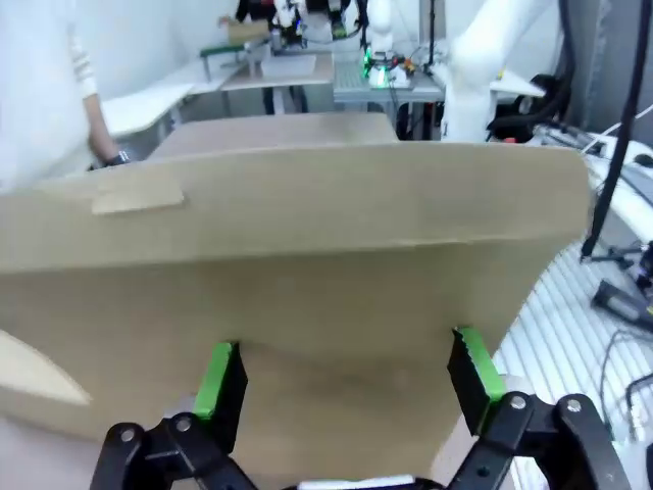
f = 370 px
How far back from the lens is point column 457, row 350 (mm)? ~126 mm
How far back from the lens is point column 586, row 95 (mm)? ~2441 mm
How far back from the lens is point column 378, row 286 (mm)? ~109 mm
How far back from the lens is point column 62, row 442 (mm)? ~275 mm
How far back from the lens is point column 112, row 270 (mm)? ~102 mm
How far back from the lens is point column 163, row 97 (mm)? ~1350 mm
